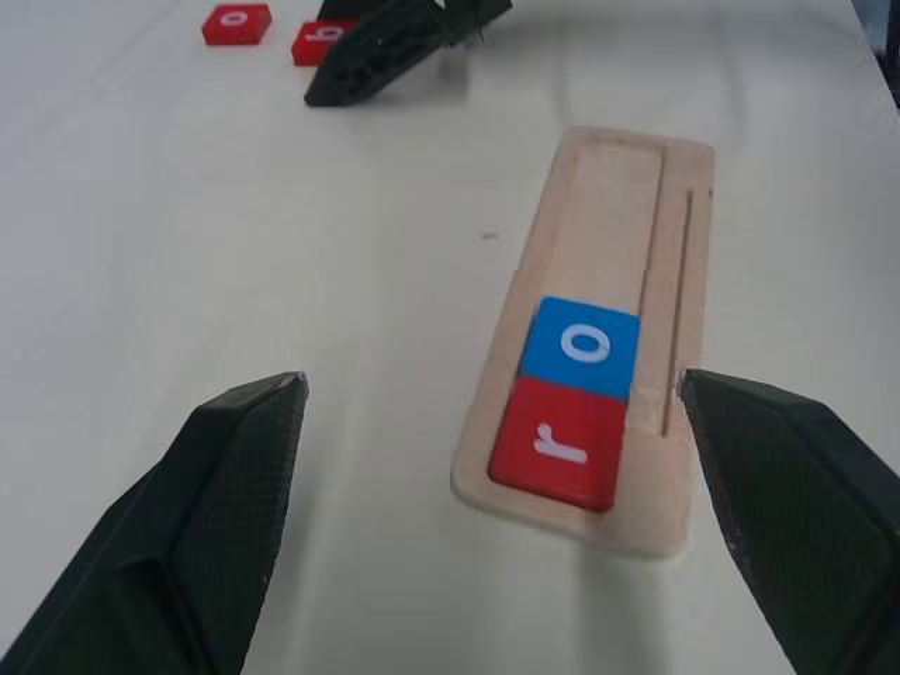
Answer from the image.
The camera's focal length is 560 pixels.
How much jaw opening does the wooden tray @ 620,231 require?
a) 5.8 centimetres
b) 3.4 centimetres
a) 5.8 centimetres
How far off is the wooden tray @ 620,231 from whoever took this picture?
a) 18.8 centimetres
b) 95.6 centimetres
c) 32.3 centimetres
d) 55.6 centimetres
a) 18.8 centimetres
